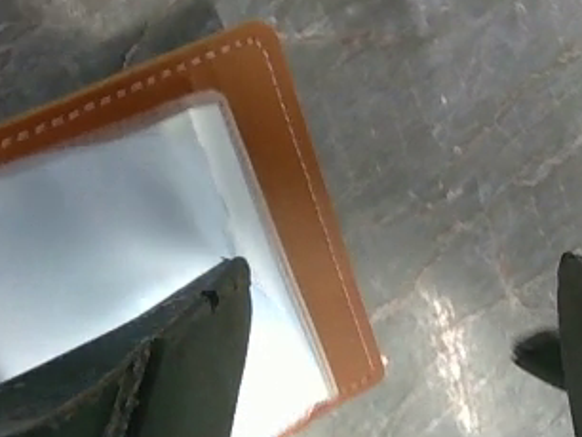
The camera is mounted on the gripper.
Along the camera's viewing axis, pixel (522, 310) is 25.0 cm out.
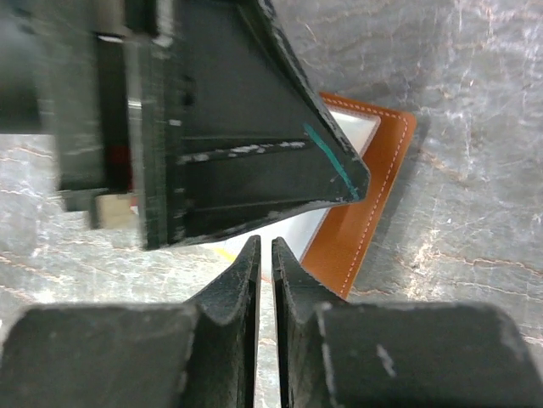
Along the camera's viewing axis, pixel (67, 231) is 24.8 cm out.
